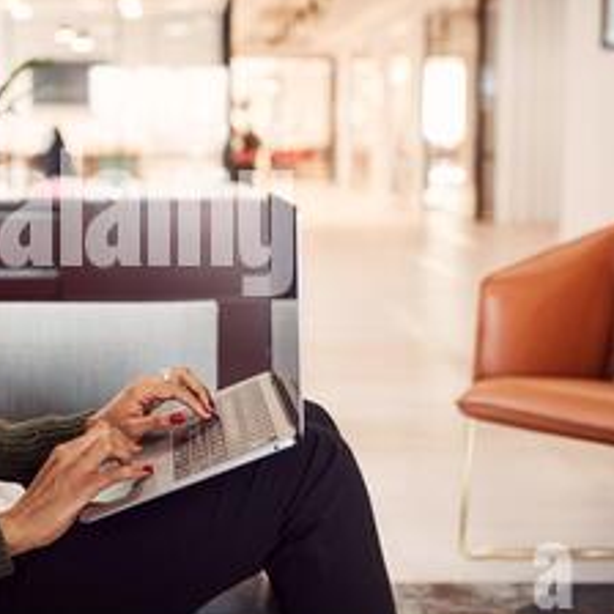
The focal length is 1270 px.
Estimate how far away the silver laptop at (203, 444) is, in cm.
136.1
